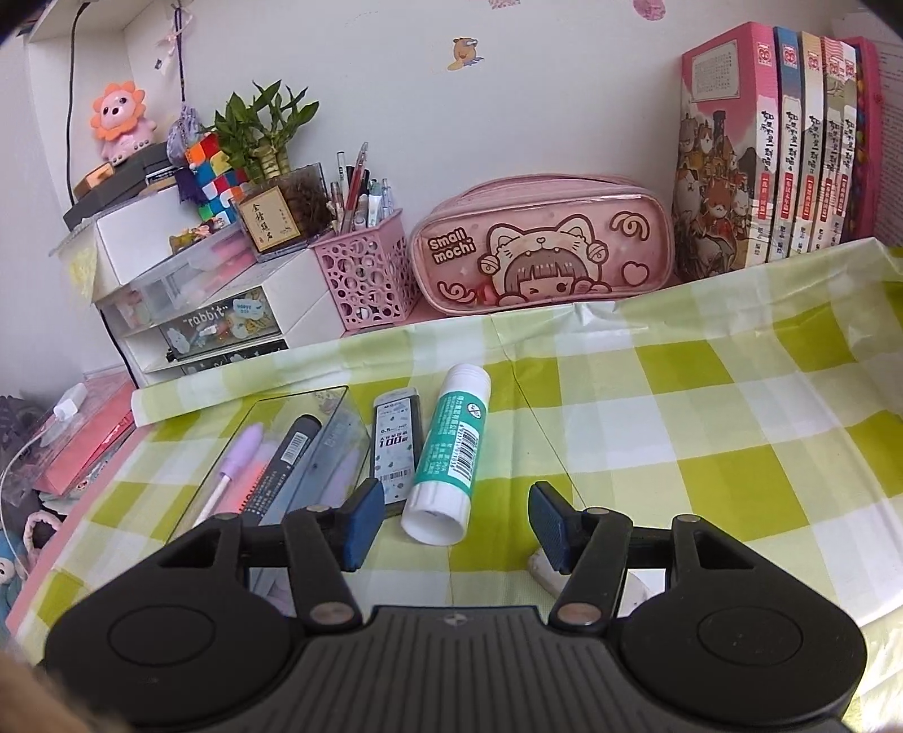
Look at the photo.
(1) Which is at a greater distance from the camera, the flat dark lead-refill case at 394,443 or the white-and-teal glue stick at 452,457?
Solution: The flat dark lead-refill case is farther.
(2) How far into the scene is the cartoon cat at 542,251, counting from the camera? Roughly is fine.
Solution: The cartoon cat at 542,251 sits about 32 centimetres away.
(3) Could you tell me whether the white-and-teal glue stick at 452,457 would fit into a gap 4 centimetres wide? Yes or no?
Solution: yes
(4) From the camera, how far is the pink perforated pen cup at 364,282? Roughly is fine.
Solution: Somewhere near 39 centimetres.
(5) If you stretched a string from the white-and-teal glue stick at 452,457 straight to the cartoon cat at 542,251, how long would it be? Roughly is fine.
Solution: It's about 20 centimetres.
